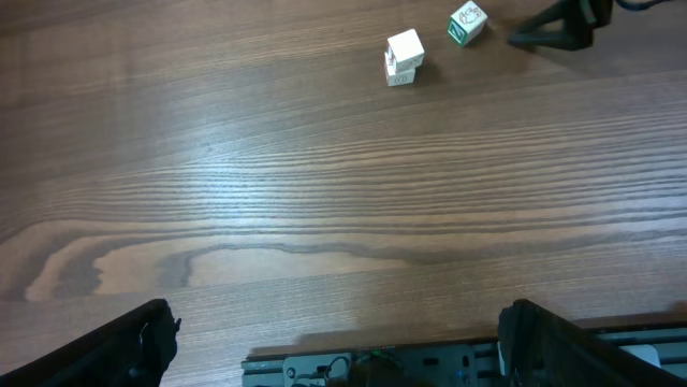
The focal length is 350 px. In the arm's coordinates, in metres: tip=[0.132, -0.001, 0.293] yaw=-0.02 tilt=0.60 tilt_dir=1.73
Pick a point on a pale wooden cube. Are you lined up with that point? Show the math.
Pale wooden cube: at (397, 79)
Going straight down, the gripper lands at: (374, 260)
Error right in the picture ≈ 0.027 m
Error up in the picture ≈ 0.209 m
Picture right, in the arm's axes = (cos(yaw), sin(yaw)) = (cos(-0.02), sin(-0.02)) = (1.000, -0.020)
Picture up, in the arm's axes = (-sin(yaw), cos(yaw)) = (0.020, 1.000)
Move = error right × picture right + error up × picture up = 0.027 × (1.000, -0.020) + 0.209 × (0.020, 1.000) = (0.031, 0.208) m
Target = tip + move = (0.132, -0.001) + (0.031, 0.208) = (0.163, 0.207) m
Length of the move = √(0.031² + 0.208²) = 0.210 m
Lined up (within 0.02 m)? 0.210 ≥ 0.02, so no
